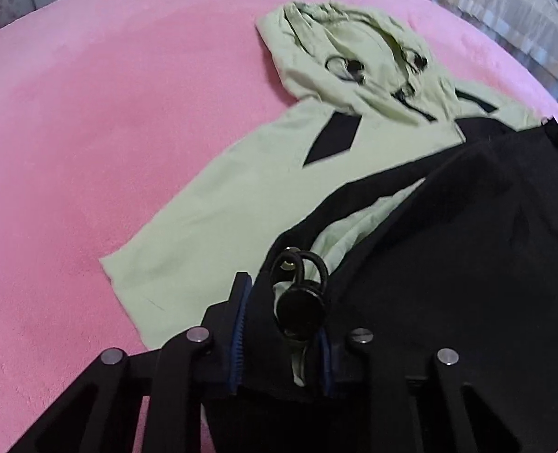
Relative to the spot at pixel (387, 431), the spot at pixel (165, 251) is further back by 12 centimeters.
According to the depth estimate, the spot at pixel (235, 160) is 20 centimeters from the camera.
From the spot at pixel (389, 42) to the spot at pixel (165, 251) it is 36 centimeters.
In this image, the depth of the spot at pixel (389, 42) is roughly 30 centimeters.
